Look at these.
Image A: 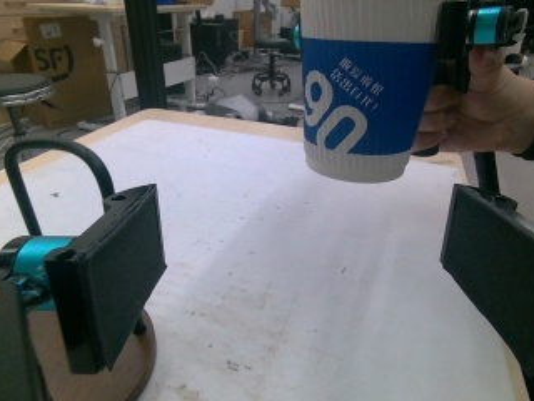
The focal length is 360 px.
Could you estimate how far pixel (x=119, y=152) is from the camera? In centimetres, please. 50.0
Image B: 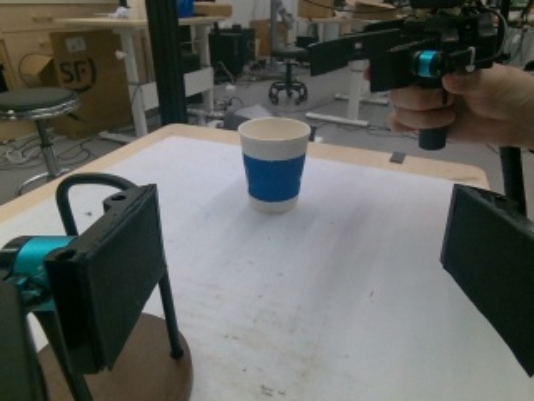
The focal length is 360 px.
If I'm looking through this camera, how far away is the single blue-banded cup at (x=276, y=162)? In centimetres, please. 37.9
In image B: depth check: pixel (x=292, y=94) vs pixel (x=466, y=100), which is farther pixel (x=292, y=94)
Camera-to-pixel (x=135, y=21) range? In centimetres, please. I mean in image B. 192.3
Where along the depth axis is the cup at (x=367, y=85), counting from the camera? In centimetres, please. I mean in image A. 16.2
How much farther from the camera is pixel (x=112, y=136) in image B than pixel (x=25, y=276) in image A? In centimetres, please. 226.8
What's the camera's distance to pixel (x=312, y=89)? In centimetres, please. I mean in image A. 17.8
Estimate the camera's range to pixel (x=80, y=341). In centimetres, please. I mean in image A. 6.5
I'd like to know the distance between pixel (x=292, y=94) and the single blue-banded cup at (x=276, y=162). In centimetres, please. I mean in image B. 323.8
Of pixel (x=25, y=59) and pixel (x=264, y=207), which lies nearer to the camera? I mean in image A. pixel (x=264, y=207)
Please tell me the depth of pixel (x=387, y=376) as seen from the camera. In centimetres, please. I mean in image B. 23.7
